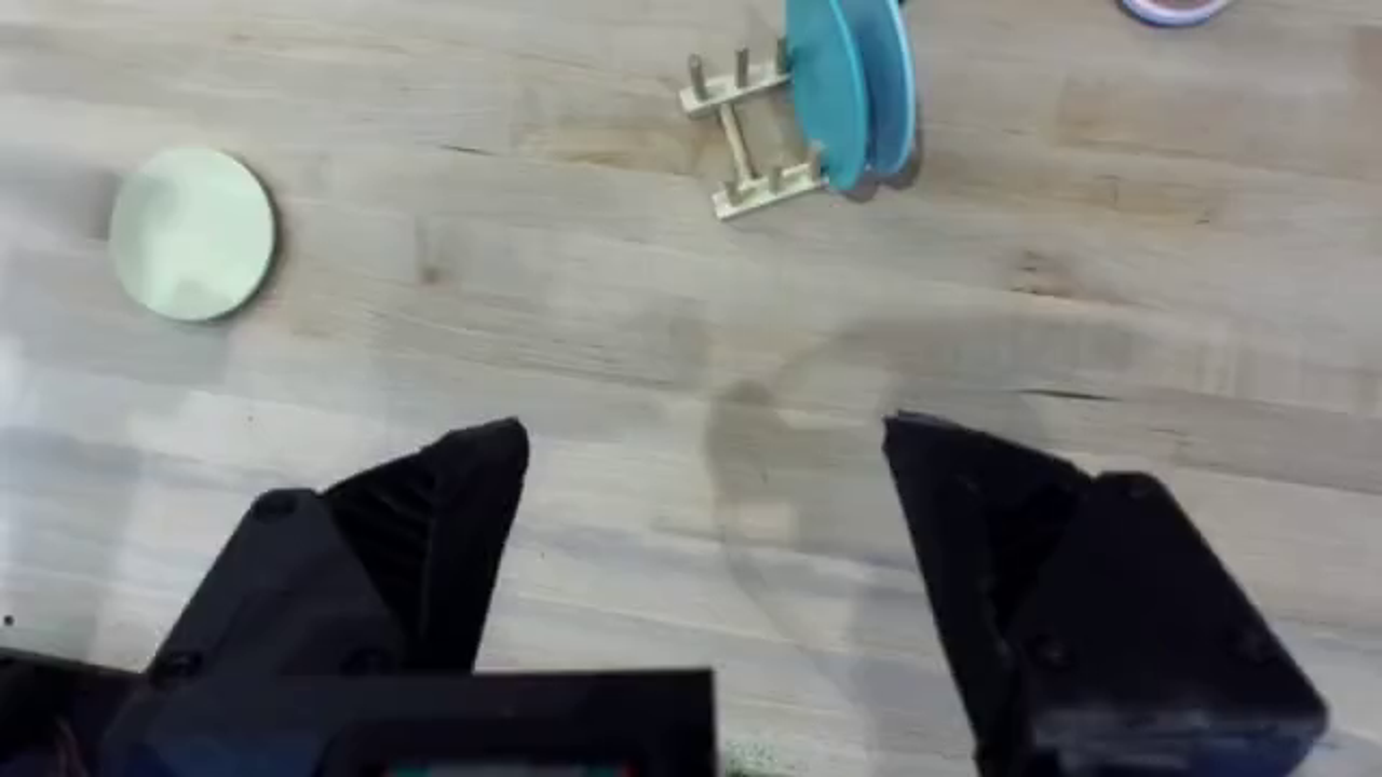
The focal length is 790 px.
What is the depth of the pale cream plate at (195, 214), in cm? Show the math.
True size ≈ 11.4 cm
Edges: (192, 150), (192, 320)
Size in pixels = 320 - 150 = 170 px
Distance from the camera = focal length · true size / size in pixels = 790 · 11.4 / 170 = 53.0 cm
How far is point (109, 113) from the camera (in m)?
0.535
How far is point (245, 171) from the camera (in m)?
0.524
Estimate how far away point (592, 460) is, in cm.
50.6
